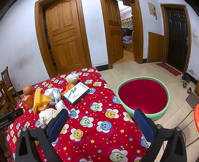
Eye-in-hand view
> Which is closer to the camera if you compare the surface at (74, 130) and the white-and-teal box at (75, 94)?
the surface at (74, 130)
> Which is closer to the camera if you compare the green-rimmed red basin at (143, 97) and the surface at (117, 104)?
the surface at (117, 104)
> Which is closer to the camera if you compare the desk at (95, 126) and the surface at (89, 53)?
the desk at (95, 126)
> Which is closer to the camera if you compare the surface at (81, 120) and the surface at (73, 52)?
the surface at (81, 120)
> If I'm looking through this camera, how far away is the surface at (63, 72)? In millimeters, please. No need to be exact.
approximately 1894 mm
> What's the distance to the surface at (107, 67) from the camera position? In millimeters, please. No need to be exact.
approximately 1752 mm
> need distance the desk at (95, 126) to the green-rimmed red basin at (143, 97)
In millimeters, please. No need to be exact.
approximately 354 mm
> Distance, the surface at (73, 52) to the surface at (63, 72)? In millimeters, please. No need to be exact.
approximately 606 mm
